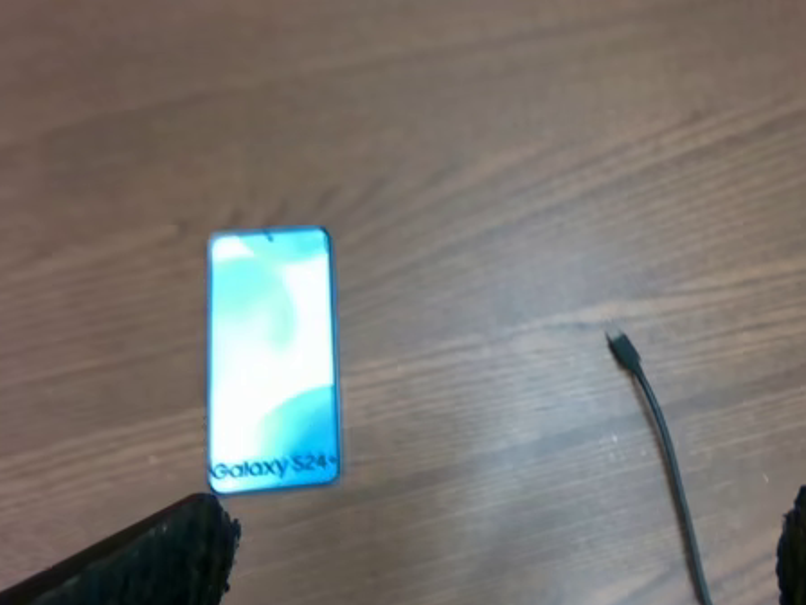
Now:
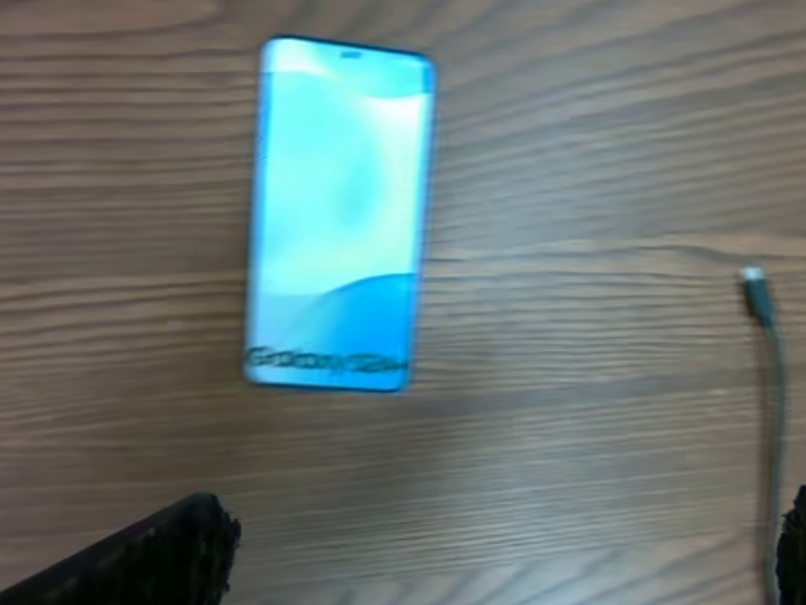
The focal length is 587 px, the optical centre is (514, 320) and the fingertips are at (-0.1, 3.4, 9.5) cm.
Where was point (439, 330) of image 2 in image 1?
[363, 428]
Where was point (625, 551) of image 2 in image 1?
[563, 603]
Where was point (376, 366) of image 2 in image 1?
[314, 464]
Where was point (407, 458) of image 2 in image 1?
[349, 542]
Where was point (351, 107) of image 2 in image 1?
[272, 273]
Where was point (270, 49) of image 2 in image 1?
[212, 247]
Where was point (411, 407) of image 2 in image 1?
[347, 496]
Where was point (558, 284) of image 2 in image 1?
[454, 374]
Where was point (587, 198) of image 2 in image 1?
[465, 304]
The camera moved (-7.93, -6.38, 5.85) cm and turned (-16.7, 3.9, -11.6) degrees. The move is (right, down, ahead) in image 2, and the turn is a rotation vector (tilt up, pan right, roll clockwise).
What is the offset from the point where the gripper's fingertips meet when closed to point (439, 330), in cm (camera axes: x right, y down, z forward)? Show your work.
Match in image 1: (363, 428)
Lens distortion: small
With the camera's turn undone = (363, 428) rotated by (16.7, -3.9, 11.6) degrees = (319, 220)
Parallax in x = 319 - 439 = -120 px
Pixels from centre = 319 - 514 = -195 px
Depth = (focal length * move right - pixels from centre * move ahead) / parallax = (587 * (-7.93) - (-195) * 5.85) / (-120) = (-4654.91 - (-1140.75)) / (-120) = -3514.16 / (-120) = 29.3 cm
Right of the camera = (x - centre x) * depth / focal length = (439 - 514) * 29.3 / 587 = -3.7 cm
Down from the camera = (y - centre y) * depth / focal length = (330 - 320) * 29.3 / 587 = 0.5 cm
Offset = (right, down, depth) - fingertips = (-3.7, 0.5, 29.3) - (-0.1, 3.4, 9.5) = (-3.6, -2.9, 19.8) cm
Between the fingers? no
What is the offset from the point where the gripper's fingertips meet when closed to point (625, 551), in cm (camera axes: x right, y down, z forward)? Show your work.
Match in image 1: (563, 603)
Lens distortion: small
With the camera's turn undone = (563, 603) rotated by (16.7, -3.9, 11.6) degrees = (484, 414)
Parallax in x = 484 - 625 = -141 px
Pixels from centre = 484 - 514 = -30 px
Depth = (focal length * move right - pixels from centre * move ahead) / parallax = (587 * (-7.93) - (-30) * 5.85) / (-141) = (-4654.91 - (-175.5)) / (-141) = -4479.41 / (-141) = 31.8 cm
Right of the camera = (x - centre x) * depth / focal length = (625 - 514) * 31.8 / 587 = 6.0 cm
Down from the camera = (y - centre y) * depth / focal length = (551 - 320) * 31.8 / 587 = 12.5 cm
Offset = (right, down, depth) - fingertips = (6.0, 12.5, 31.8) - (-0.1, 3.4, 9.5) = (6.1, 9.1, 22.3) cm
Between the fingers? no
